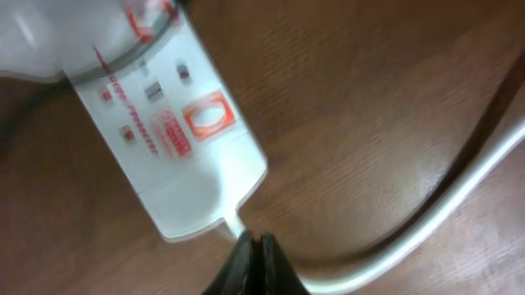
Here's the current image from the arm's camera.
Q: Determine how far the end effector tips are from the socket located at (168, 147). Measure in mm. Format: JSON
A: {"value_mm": 70}
